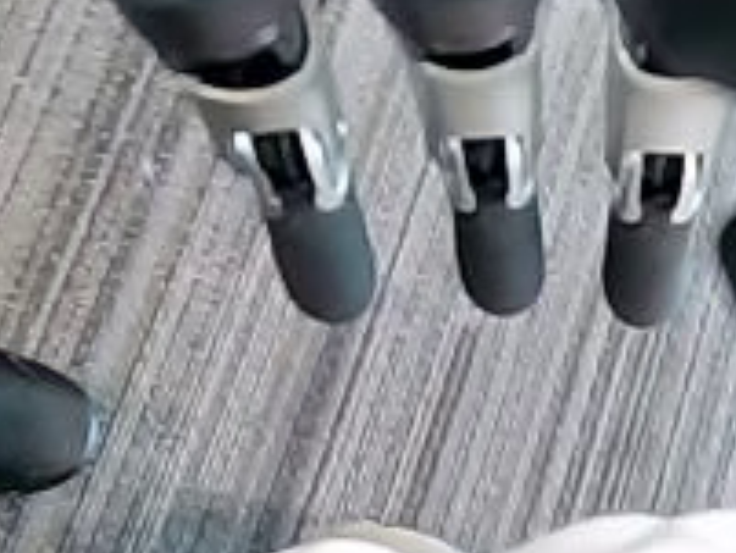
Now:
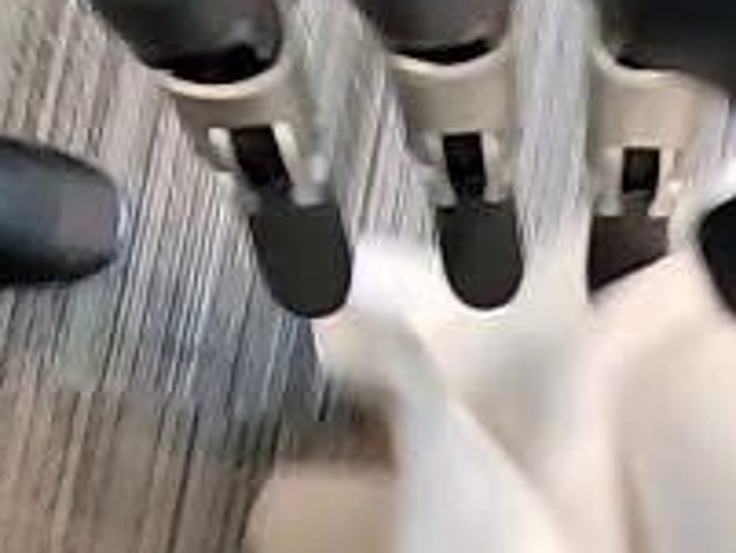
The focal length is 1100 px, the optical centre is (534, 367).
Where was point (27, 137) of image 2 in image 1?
[14, 348]
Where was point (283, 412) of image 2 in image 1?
out of view
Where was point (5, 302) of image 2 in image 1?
out of view
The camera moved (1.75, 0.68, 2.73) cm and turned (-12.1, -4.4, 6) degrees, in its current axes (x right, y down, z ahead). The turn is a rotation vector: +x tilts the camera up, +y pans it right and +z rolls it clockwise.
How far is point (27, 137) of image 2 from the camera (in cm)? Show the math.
Match in image 1: (14, 348)
Lens distortion: small
Corrected for the turn = (14, 348) rotated by (12.1, 4.4, -6) degrees = (93, 166)
Parallax in x = 93 - 27 = 66 px
Pixels from centre = 93 - 534 = -441 px
Depth = (focal length * move right - pixels from centre * move ahead) / parallax = (1100 * 1.75 - (-441) * 2.73) / 66 = (1925 - (-1203.93)) / 66 = 3128.93 / 66 = 47.4 cm
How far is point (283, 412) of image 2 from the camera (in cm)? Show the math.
Match in image 1: out of view, so can't triangulate
Depth by eye ≈ 52.2 cm
